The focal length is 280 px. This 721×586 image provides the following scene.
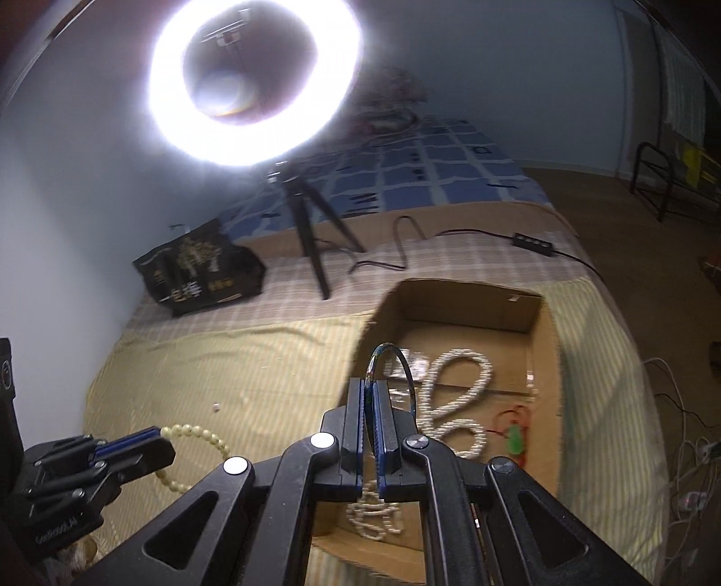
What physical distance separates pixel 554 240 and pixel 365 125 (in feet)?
2.770

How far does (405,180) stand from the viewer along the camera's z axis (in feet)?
2.178

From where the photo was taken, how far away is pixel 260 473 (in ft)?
0.219

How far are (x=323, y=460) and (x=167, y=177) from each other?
37.00 inches

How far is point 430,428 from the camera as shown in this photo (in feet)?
0.757

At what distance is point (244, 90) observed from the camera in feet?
0.743

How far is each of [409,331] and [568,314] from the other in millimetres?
205

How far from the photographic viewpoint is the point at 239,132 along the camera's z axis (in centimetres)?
26.8

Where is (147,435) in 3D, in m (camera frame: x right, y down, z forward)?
(-0.127, 0.072, 0.115)

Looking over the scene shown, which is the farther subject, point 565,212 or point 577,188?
point 577,188

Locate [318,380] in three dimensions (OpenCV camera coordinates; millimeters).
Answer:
(-51, 77, 309)

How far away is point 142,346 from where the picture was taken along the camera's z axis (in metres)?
0.433

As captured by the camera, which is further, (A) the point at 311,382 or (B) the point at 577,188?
(B) the point at 577,188

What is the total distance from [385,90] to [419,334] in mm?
913

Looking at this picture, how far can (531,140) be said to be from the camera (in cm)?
117.3

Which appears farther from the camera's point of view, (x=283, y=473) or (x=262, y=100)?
(x=262, y=100)

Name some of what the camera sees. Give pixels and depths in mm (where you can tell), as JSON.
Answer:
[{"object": "pearl necklace", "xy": [455, 397]}, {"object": "thin bangle", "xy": [387, 360]}, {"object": "cardboard box", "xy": [547, 360], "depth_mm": 212}]

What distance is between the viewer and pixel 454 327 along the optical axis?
1.002 feet
